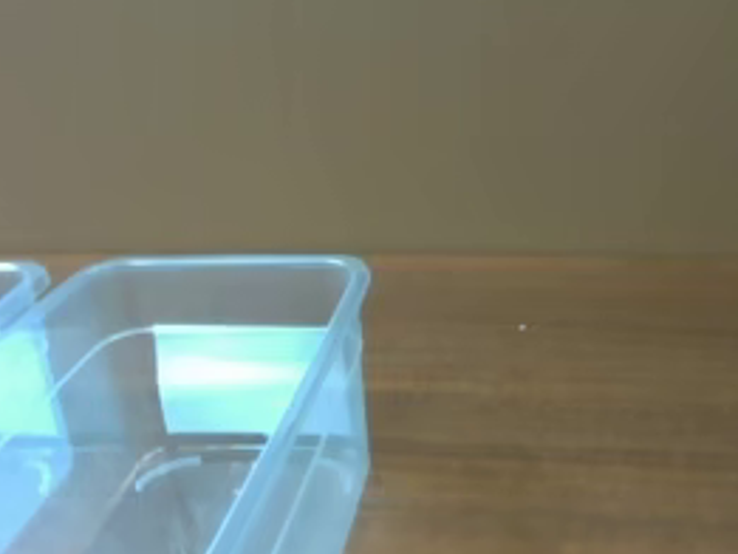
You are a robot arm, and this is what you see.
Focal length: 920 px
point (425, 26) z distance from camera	0.573 metres
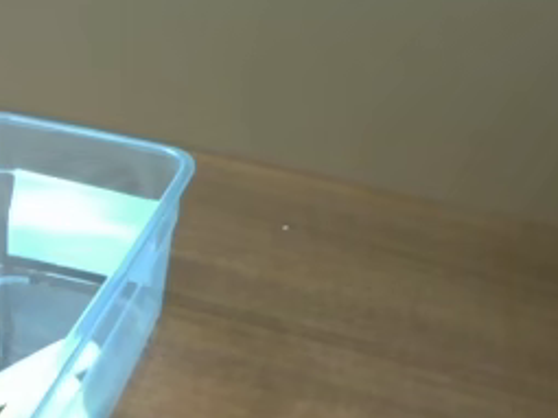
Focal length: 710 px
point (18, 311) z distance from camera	0.402 metres
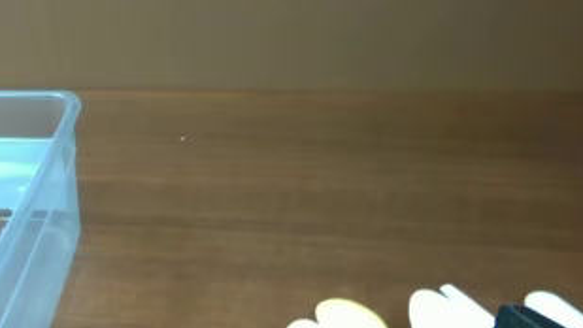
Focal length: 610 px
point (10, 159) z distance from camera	0.388 metres
